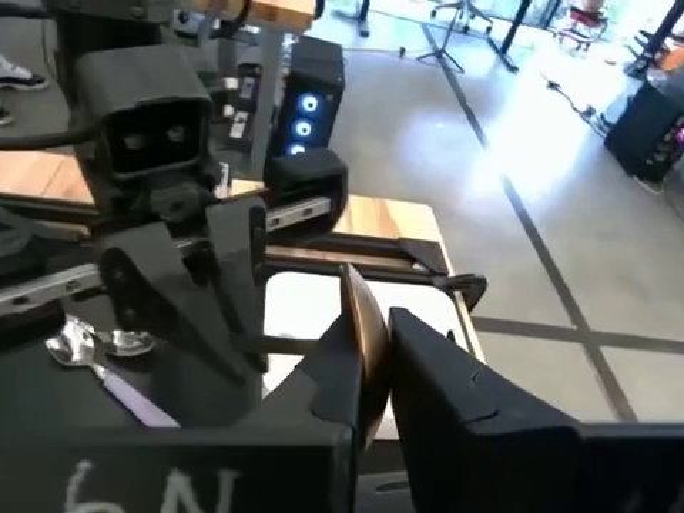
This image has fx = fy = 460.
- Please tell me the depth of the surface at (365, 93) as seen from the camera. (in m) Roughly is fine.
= 3.1
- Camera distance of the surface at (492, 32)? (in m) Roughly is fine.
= 4.4
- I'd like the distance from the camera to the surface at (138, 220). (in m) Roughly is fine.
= 0.2
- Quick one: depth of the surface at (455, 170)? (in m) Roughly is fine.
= 2.6
